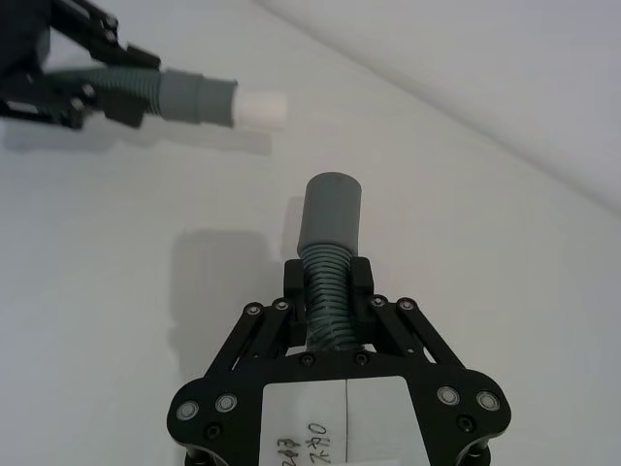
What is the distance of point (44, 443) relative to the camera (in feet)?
0.46

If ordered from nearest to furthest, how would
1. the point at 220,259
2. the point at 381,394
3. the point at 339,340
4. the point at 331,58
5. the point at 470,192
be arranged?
the point at 381,394 < the point at 339,340 < the point at 220,259 < the point at 470,192 < the point at 331,58

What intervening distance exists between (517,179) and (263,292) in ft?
0.62

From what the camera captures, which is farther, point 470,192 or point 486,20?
point 486,20

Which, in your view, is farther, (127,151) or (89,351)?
(127,151)

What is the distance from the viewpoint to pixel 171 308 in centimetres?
17.4

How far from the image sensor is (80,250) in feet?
0.60

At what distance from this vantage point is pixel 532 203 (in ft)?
0.80

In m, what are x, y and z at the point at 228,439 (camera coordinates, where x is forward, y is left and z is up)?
(0.095, 0.021, -0.052)

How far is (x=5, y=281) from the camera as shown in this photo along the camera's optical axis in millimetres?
170

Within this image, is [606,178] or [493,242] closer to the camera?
[493,242]

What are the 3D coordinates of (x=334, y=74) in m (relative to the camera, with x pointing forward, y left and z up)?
(0.287, -0.016, 0.120)

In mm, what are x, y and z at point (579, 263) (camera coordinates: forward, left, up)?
(223, -158, -18)

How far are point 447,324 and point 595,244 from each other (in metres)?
0.12

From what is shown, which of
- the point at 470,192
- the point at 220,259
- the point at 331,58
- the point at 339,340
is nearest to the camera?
the point at 339,340

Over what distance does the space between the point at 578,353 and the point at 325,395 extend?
0.16 meters

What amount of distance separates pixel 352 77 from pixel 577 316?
0.22m

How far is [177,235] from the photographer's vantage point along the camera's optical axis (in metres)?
0.19

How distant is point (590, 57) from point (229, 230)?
0.975ft

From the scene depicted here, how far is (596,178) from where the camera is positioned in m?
0.30

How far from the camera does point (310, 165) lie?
0.23m

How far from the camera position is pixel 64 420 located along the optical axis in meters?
0.14

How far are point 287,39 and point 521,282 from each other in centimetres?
24.7
